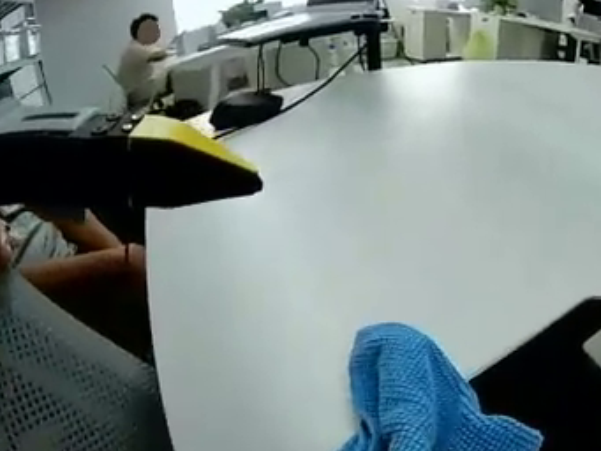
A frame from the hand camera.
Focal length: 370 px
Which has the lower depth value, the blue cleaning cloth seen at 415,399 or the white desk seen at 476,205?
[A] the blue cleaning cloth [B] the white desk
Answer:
A
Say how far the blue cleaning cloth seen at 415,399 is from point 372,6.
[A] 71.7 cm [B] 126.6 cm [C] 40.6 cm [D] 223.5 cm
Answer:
A
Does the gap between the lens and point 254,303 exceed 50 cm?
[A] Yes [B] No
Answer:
B
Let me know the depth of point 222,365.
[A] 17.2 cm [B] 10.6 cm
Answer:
A
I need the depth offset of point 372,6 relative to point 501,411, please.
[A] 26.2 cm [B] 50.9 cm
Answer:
B
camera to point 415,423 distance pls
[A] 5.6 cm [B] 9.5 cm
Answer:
B
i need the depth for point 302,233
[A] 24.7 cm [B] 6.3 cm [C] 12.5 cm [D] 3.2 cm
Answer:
A
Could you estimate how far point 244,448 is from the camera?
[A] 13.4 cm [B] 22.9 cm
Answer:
A
